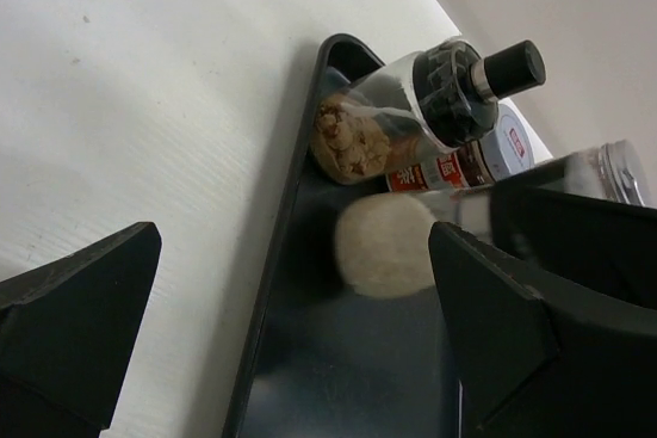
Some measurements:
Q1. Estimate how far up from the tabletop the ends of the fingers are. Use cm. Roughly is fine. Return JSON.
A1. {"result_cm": 10}

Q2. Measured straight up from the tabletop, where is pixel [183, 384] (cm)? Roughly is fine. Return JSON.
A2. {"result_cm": 0}

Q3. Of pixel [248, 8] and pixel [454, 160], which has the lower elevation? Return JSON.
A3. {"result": "pixel [248, 8]"}

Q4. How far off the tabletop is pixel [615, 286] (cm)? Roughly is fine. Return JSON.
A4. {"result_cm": 16}

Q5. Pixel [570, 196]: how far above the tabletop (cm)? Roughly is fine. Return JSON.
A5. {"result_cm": 15}

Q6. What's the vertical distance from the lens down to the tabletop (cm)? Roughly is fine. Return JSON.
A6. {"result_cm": 20}

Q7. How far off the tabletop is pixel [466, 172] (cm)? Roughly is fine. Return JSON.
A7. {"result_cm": 7}

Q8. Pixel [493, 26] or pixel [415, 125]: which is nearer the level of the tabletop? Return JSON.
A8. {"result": "pixel [493, 26]"}

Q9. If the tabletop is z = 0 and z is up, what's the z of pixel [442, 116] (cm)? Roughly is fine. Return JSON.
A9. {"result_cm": 10}

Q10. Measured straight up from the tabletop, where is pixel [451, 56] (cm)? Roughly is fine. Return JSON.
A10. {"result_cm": 11}

